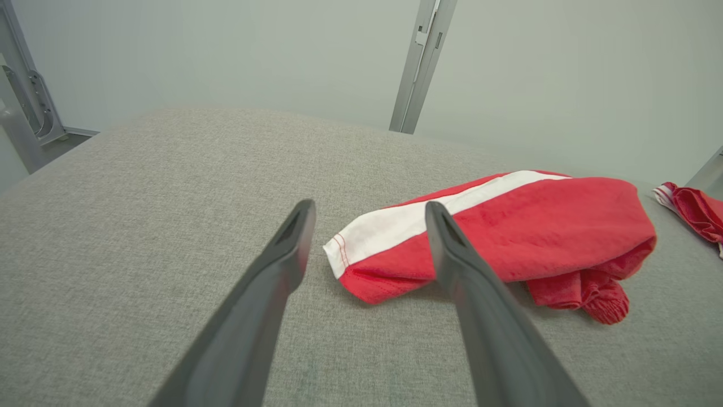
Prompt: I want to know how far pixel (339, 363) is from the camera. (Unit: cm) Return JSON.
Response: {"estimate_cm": 16.1}

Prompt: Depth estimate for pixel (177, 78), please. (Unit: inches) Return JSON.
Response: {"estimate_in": 27.7}

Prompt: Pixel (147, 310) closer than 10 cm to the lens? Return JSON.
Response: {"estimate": false}

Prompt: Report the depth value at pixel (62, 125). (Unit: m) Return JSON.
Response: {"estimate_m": 0.781}

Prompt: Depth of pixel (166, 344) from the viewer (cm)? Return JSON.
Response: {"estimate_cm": 15.2}

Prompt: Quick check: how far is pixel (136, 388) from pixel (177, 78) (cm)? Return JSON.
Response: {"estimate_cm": 78.5}

